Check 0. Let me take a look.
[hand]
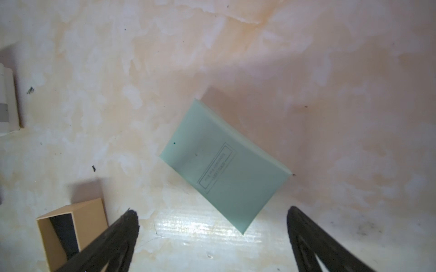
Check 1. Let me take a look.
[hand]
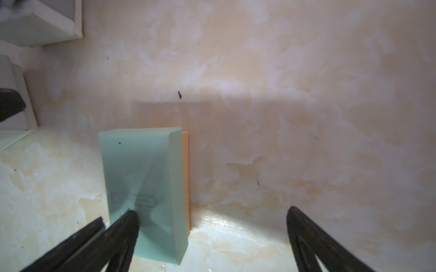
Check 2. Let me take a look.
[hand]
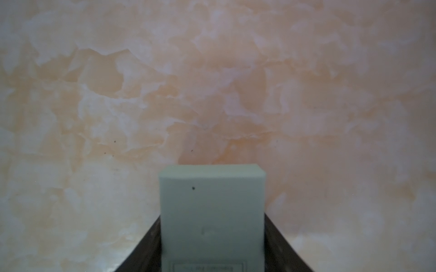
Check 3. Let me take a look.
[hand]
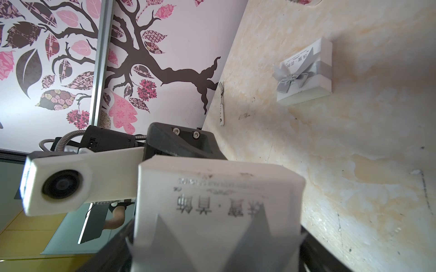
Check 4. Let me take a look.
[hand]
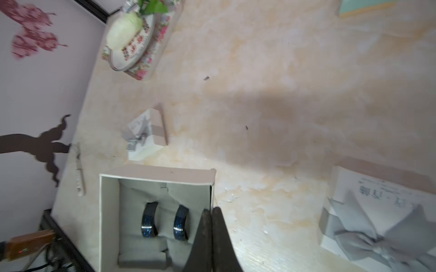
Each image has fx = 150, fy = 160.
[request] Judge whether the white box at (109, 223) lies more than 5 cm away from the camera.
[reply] yep
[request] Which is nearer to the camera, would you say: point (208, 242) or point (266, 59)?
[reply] point (208, 242)
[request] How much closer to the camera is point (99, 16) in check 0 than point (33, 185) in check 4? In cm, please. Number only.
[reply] 36.3
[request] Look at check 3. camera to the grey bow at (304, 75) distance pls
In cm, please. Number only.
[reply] 22.0
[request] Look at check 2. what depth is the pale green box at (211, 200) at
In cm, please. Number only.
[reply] 7.1
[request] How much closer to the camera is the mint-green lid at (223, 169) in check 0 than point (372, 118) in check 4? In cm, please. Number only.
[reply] 4.4
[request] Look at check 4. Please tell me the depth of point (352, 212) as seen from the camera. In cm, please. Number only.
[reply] 14.1
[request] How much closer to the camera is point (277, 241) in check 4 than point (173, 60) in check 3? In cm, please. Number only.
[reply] 43.5
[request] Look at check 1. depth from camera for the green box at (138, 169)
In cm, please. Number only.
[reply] 8.9
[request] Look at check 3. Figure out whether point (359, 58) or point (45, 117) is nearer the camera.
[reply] point (359, 58)
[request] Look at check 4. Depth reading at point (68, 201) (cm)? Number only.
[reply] 48.9
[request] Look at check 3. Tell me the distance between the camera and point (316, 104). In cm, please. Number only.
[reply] 23.9
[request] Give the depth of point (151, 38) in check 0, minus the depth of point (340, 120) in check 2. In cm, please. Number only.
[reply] 3.4
